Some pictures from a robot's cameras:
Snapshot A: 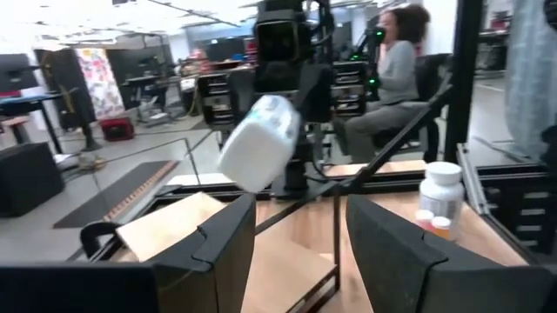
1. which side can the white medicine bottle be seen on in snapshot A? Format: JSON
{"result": "right"}
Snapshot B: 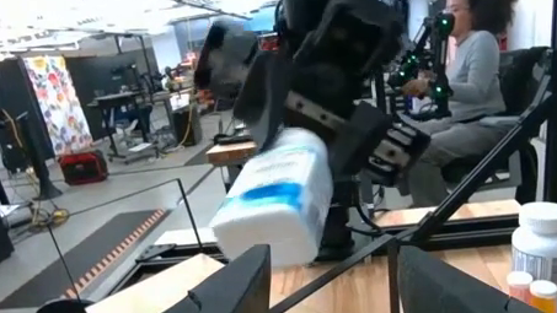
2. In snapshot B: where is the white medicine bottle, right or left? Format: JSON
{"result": "right"}
